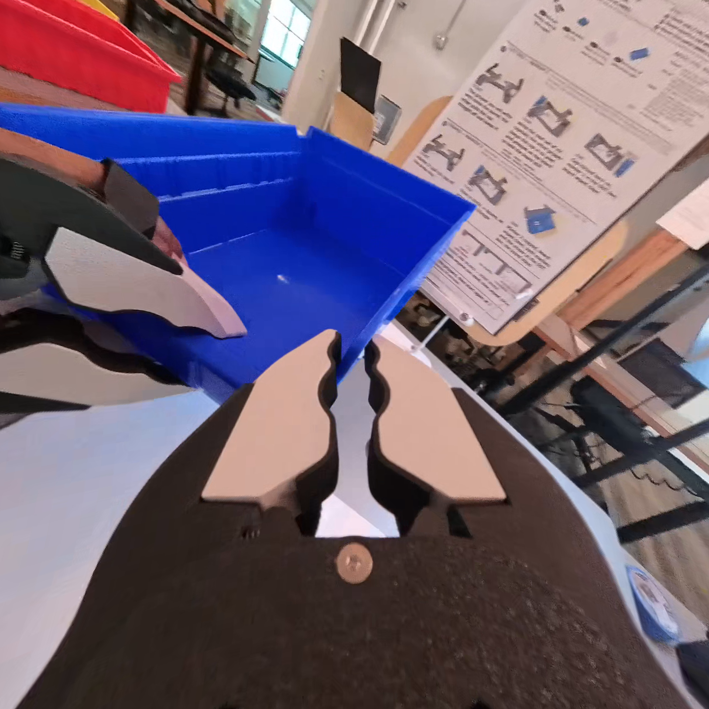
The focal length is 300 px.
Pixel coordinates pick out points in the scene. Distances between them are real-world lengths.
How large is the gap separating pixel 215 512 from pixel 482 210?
486 millimetres

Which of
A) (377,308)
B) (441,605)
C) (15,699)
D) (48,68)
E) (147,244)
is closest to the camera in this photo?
(441,605)

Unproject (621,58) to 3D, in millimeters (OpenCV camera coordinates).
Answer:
(327, -363, 364)

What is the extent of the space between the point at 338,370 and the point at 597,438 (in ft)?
11.309

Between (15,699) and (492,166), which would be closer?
(15,699)

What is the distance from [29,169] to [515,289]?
46.3 cm

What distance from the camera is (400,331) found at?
2.102ft

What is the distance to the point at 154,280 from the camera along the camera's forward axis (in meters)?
0.127

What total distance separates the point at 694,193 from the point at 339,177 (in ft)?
8.644

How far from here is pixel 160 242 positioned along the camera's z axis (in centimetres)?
16.3

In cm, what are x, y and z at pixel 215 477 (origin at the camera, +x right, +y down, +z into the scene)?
(-3.2, 2.8, 6.7)

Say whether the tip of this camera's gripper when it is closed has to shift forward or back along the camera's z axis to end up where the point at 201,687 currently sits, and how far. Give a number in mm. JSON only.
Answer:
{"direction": "back", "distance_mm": 106}

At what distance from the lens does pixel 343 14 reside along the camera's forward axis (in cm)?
396.7

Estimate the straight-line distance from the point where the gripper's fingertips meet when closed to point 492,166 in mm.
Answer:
423

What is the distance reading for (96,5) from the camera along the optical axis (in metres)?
0.761

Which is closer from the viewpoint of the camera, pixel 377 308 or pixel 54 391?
pixel 54 391

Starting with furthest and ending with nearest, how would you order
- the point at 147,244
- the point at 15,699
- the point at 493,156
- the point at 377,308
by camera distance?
the point at 493,156
the point at 377,308
the point at 15,699
the point at 147,244

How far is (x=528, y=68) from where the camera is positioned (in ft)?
1.301

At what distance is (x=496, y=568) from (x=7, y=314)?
19.2 centimetres

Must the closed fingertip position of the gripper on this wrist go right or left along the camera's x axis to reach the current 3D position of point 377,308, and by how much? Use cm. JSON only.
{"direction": "right", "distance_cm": 2.4}

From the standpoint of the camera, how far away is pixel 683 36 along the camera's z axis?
34.5 centimetres

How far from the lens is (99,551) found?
0.197m

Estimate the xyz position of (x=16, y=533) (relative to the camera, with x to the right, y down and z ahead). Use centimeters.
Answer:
(-20.9, 11.1, 18.4)

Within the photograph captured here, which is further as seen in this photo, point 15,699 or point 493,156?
point 493,156

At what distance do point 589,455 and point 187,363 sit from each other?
2.967 m

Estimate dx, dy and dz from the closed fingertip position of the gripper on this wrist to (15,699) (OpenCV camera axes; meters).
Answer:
(-0.168, 0.180, 0.004)

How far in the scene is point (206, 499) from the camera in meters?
0.063
